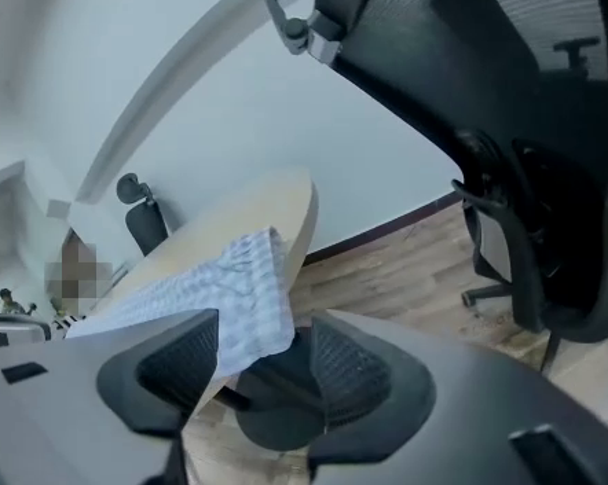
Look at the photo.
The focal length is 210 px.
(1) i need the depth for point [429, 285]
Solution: 90.0cm.
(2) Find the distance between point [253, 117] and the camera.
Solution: 90.5cm.
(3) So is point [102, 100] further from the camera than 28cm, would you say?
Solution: Yes.
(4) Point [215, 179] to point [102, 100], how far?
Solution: 89.7cm.
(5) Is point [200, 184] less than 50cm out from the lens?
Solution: No.
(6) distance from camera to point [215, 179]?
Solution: 112.2cm.
